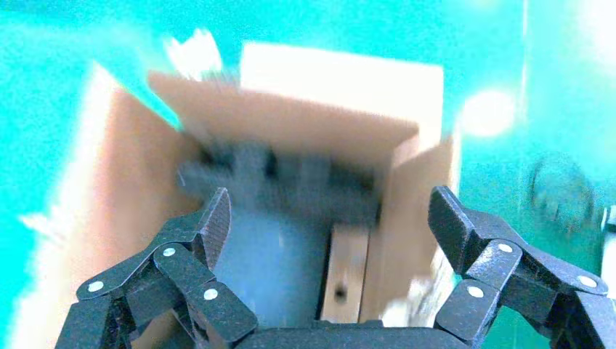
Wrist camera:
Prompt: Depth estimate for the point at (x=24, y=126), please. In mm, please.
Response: Estimated at 409 mm.

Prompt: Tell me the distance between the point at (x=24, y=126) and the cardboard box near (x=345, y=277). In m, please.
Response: approx 0.460 m

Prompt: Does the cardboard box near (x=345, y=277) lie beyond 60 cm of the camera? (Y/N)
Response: N

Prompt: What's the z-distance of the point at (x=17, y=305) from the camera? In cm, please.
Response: Estimated at 39.9 cm.

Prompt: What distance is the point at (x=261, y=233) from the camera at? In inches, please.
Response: Somewhere near 15.9 in.

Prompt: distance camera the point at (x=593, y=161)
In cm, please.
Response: Approximately 44.3 cm.

